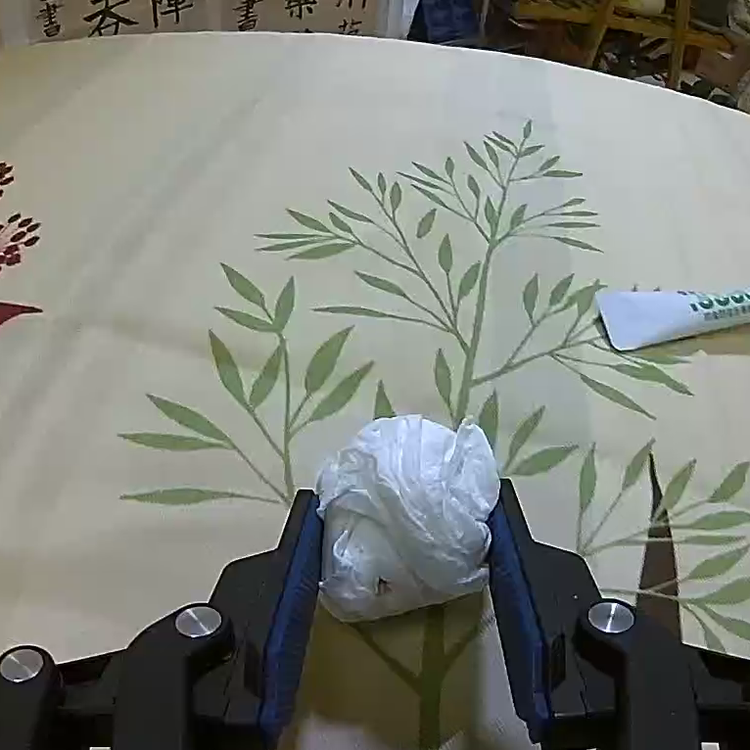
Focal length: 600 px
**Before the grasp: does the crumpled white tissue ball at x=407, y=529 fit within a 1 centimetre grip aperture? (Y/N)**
N

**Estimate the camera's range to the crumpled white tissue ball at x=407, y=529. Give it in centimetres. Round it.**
About 11 centimetres from the camera.

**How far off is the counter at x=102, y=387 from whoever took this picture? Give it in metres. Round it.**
Depth: 0.16 metres.

